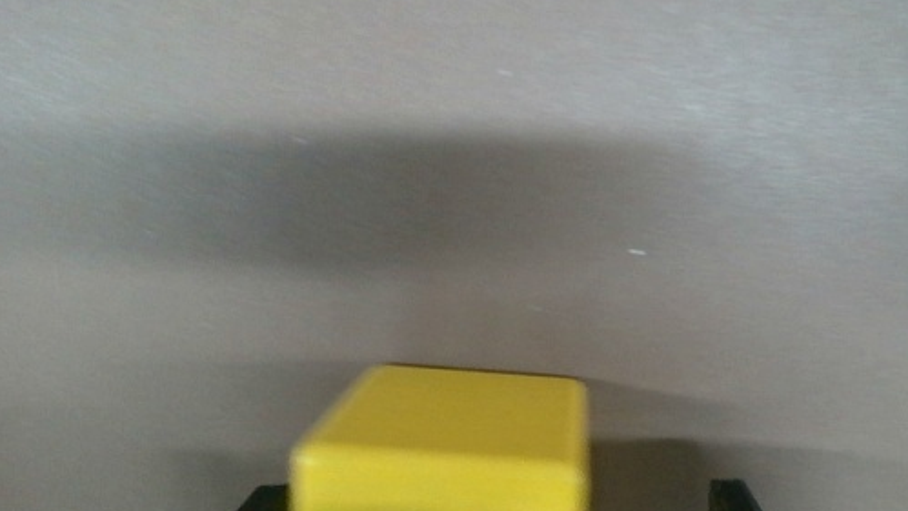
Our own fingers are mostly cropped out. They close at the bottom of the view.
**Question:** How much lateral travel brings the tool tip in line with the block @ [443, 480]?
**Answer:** 0.8 cm to the left

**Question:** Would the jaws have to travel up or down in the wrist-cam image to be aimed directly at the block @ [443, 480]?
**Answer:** up

